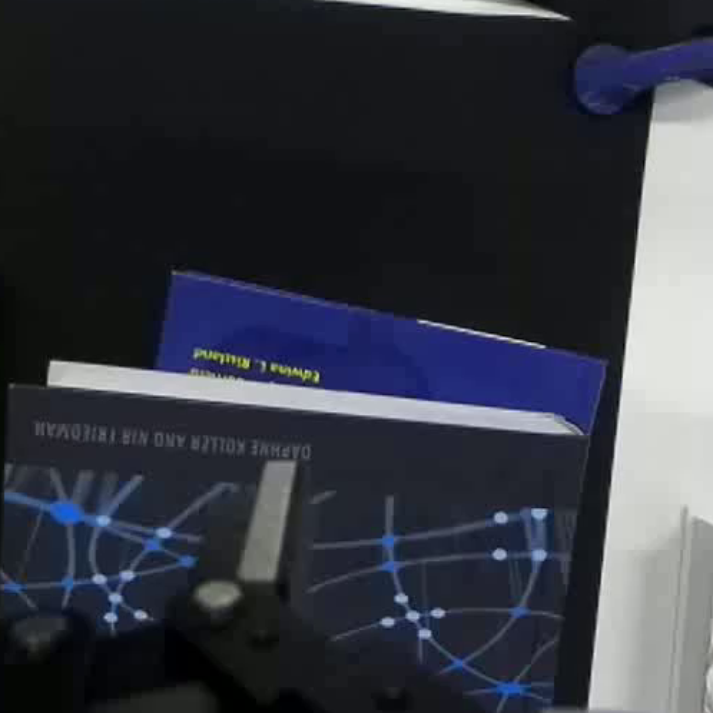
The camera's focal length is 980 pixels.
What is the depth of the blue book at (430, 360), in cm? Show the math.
True size ≈ 18.5 cm
Opposite edges: (165, 319), (602, 387)
Size in the image = sqrt((602 - 165)^2 + (387 - 319)^2) = 442 px
Depth = focal length * true size / size in the image = 980 * 18.5 / 442 = 41.0 cm
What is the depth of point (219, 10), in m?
0.415
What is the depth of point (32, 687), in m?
0.099
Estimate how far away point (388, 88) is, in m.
0.424
